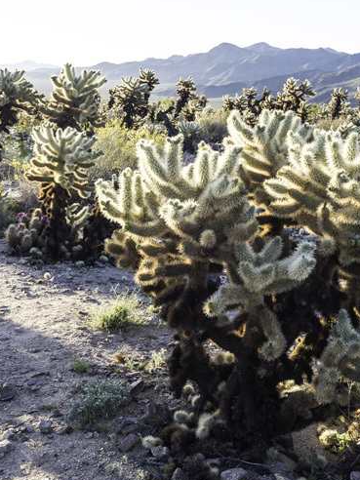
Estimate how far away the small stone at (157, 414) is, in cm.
375.4
